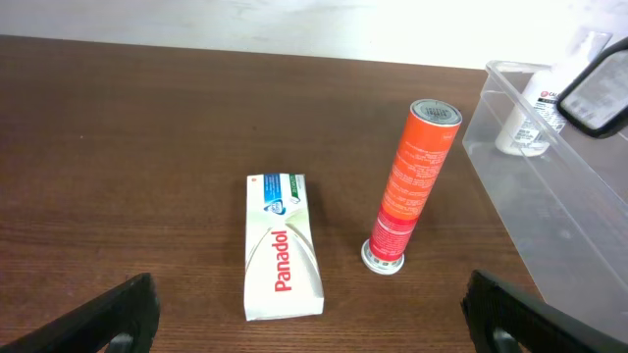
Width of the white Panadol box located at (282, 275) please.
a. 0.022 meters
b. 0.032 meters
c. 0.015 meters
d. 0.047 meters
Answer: d
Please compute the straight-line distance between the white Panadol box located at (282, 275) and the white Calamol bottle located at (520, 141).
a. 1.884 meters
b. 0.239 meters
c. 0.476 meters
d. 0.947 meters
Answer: b
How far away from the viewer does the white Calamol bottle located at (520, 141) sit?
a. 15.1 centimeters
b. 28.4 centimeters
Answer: b
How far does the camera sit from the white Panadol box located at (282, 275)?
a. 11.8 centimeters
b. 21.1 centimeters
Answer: b
